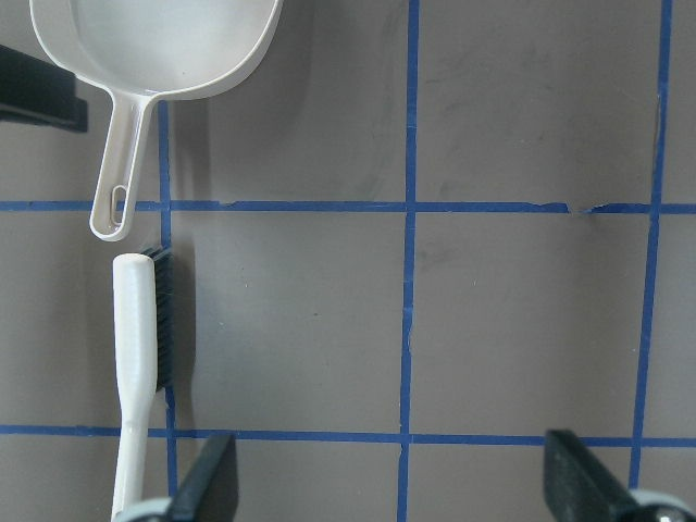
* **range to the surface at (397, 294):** 50.6 cm
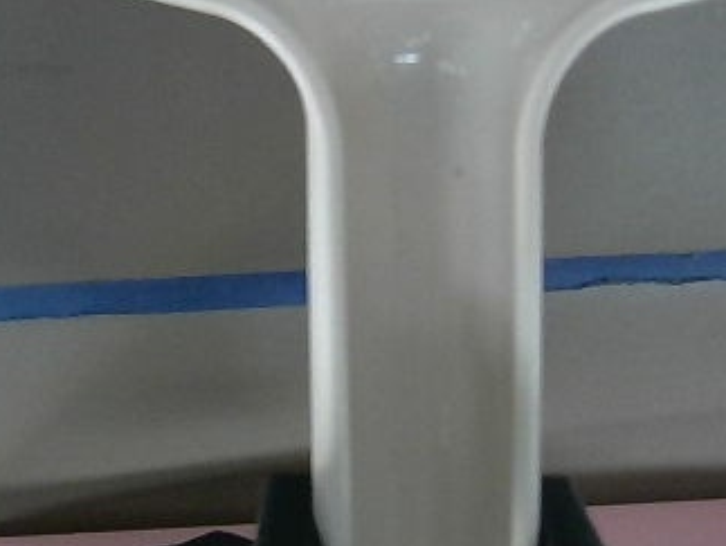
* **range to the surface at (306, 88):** 13.8 cm
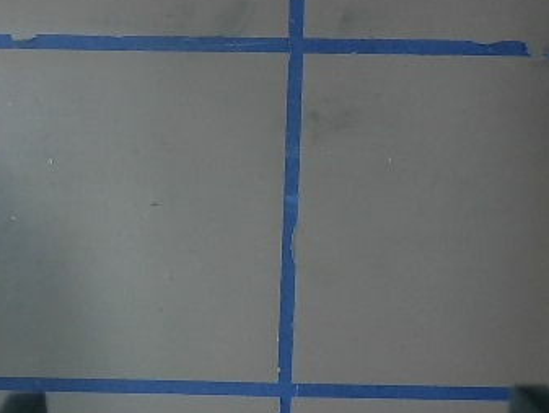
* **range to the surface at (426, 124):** 51.1 cm
